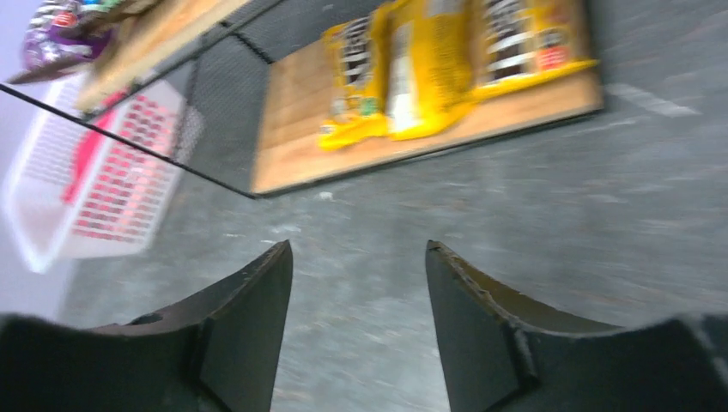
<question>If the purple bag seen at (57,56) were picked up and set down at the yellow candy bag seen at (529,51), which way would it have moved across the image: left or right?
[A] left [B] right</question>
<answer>B</answer>
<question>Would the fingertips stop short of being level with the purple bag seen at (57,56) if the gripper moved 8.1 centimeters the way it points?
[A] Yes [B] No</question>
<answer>A</answer>
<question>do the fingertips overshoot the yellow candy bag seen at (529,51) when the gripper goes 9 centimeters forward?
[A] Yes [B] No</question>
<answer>B</answer>
